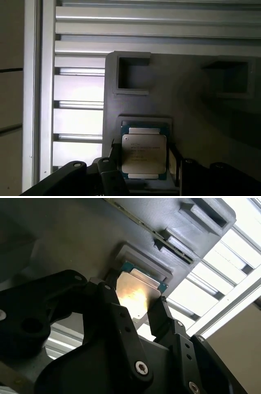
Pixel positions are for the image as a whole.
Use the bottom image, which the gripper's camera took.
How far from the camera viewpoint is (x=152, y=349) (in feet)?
0.276

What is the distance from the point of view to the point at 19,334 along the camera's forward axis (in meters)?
0.056

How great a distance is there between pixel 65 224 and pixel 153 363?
13.6 centimetres

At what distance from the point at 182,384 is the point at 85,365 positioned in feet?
0.131

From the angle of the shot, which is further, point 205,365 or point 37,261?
point 37,261

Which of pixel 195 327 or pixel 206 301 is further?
pixel 195 327

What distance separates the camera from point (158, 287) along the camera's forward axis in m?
0.145

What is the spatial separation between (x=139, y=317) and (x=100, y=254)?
0.240 feet

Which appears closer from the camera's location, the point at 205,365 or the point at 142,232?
the point at 205,365

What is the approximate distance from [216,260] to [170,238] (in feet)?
0.242

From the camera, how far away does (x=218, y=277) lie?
18.1 cm

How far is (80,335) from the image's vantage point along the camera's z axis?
0.737 ft

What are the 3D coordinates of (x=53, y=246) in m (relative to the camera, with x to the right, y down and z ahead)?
(-0.074, -0.047, 0.153)

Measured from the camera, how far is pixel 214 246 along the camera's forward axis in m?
0.162

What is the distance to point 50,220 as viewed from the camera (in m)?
0.141

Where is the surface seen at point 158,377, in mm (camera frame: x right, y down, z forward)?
(12, 36, 70)

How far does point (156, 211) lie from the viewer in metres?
0.138

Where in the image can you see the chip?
(136, 294)
